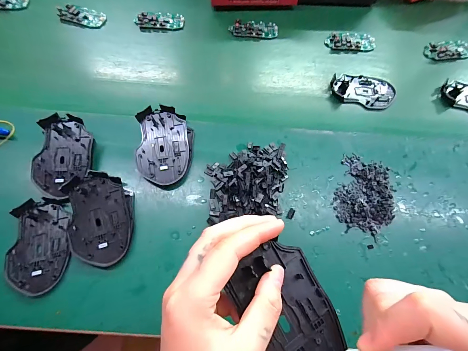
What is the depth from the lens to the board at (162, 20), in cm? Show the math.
Edge pixels: (134, 19), (184, 23)
True size across the line of sight ≈ 10.3 cm
Size in the image = √((184 - 134)² + (23 - 19)²) = 50 px
Focal length ≈ 250 px
Distance from the camera = focal length · true size / size in the image = 250 · 10.3 / 50 = 51.5 cm
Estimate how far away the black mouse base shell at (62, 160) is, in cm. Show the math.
Edge pixels: (56, 113), (56, 199)
True size across the line of sight ≈ 12.0 cm
Size in the image = 199 - 113 = 86 px
Distance from the camera = focal length · true size / size in the image = 250 · 12.0 / 86 = 34.9 cm
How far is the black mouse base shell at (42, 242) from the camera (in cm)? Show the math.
Edge pixels: (31, 198), (31, 297)
True size across the line of sight ≈ 12.6 cm
Size in the image = 297 - 198 = 99 px
Distance from the camera = focal length · true size / size in the image = 250 · 12.6 / 99 = 31.8 cm
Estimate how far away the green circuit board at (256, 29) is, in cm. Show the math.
Edge pixels: (228, 27), (278, 31)
True size across the line of sight ≈ 10.2 cm
Size in the image = √((278 - 228)² + (31 - 27)²) = 50 px
Distance from the camera = focal length · true size / size in the image = 250 · 10.2 / 50 = 51.0 cm
